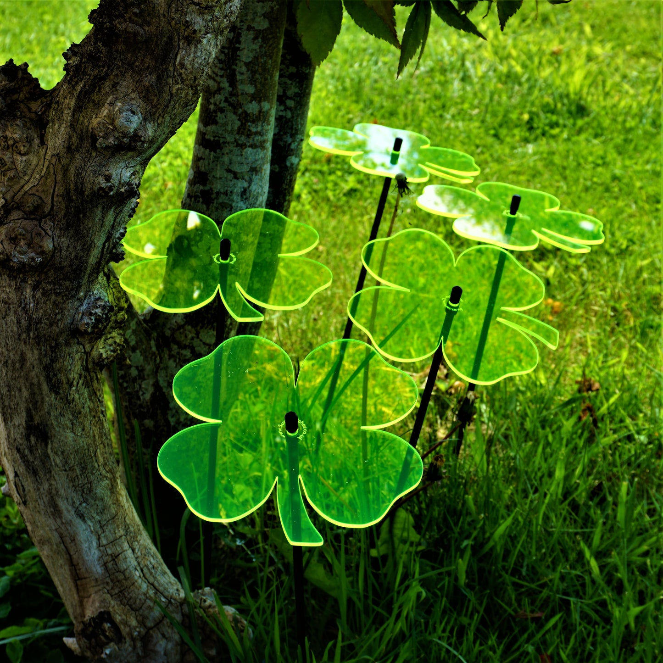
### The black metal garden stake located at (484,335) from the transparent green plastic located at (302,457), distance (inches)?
~8.8 in

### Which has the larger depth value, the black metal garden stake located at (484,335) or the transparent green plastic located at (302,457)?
The black metal garden stake

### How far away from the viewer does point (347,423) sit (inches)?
~31.2 in

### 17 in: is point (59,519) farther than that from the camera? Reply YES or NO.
YES

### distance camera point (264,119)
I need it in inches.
~36.7 in

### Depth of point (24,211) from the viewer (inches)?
~29.1 in

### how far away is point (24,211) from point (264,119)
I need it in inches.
~10.9 in

